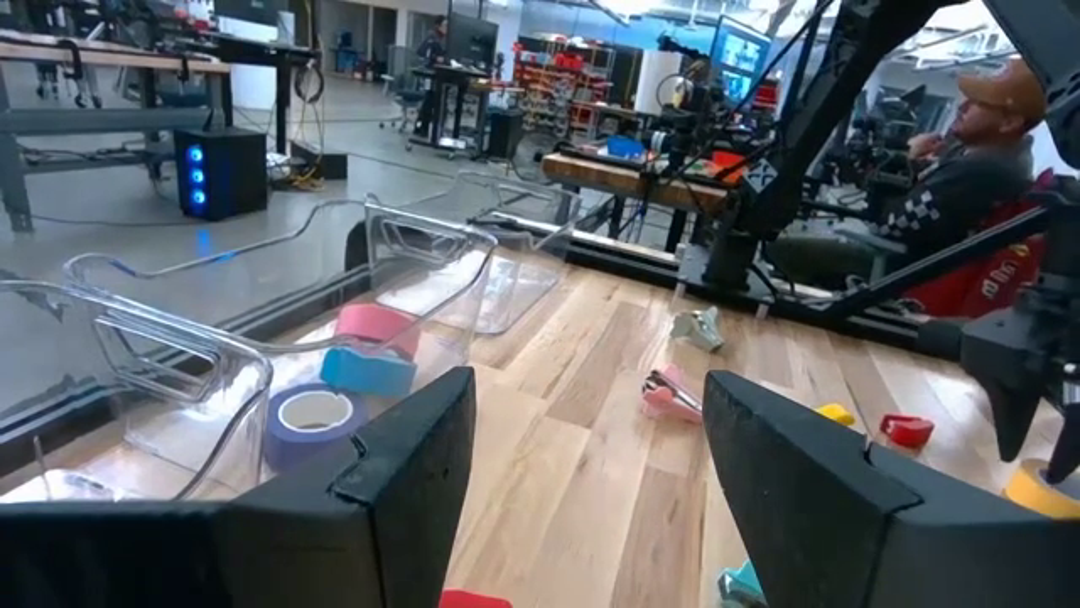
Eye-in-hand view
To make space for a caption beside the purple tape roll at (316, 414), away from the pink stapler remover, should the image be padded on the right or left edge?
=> Left.
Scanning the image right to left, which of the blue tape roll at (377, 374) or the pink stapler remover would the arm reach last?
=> The blue tape roll.
